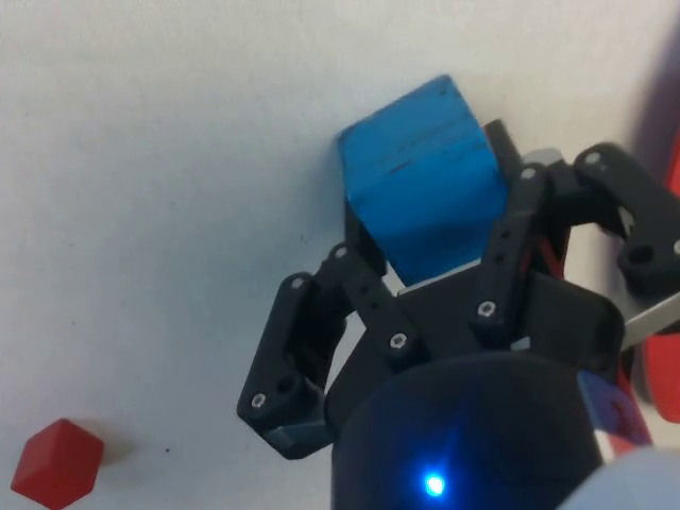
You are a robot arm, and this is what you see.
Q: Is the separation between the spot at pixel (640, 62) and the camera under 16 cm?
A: no
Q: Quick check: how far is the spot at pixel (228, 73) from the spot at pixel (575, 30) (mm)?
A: Just about 130 mm.
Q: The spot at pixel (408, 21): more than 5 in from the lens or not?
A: yes
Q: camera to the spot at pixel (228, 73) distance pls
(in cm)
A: It's about 24.0 cm away.
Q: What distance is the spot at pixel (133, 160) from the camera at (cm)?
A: Its depth is about 25.6 cm.
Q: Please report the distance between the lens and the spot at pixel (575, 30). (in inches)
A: Maybe 9.6 in.
